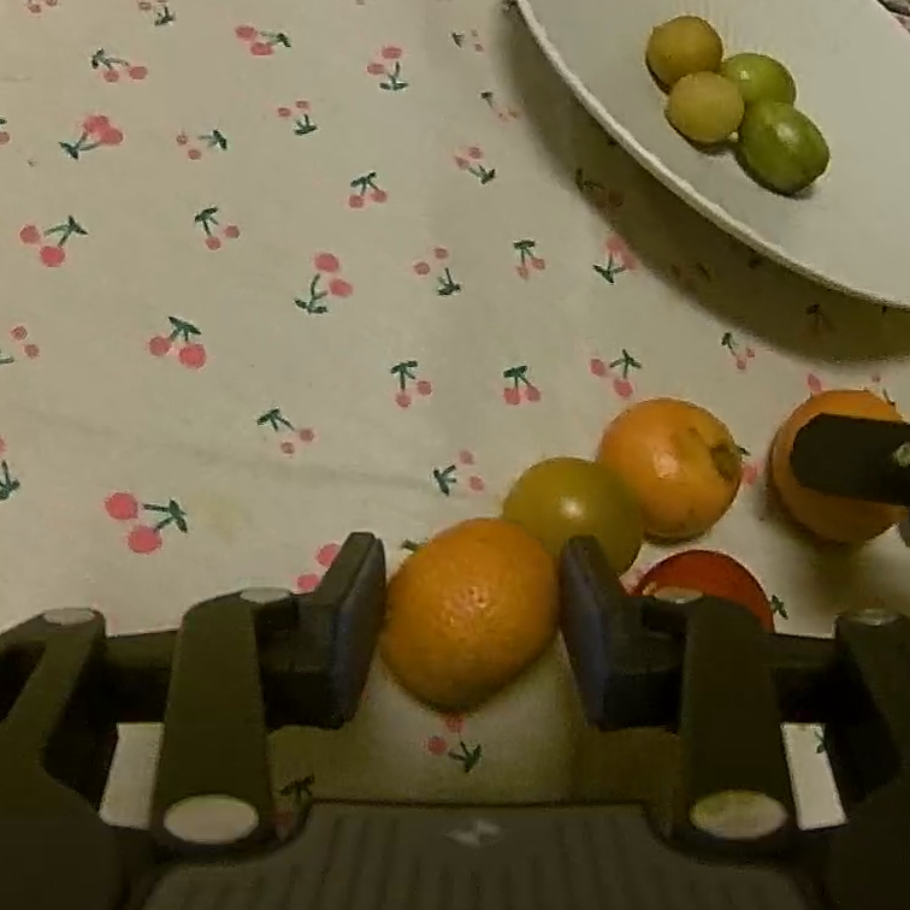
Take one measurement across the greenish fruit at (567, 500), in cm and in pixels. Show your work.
Real size ≈ 3.2 cm
Edge pixels: (526, 471), (638, 552)
Size in the image = √((638 − 526)² + (552 − 471)²) = 138 px
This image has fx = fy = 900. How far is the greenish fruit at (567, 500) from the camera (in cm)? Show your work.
Distance = focal length × real size / size in the image = 900 × 3.2 / 138 = 20.9 cm
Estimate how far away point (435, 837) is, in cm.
5.9
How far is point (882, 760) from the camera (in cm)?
6.9
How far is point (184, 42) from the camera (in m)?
0.258
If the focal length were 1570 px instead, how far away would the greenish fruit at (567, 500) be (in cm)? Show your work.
Distance = focal length × real size / size in the image = 1570 × 3.2 / 138 = 36.4 cm
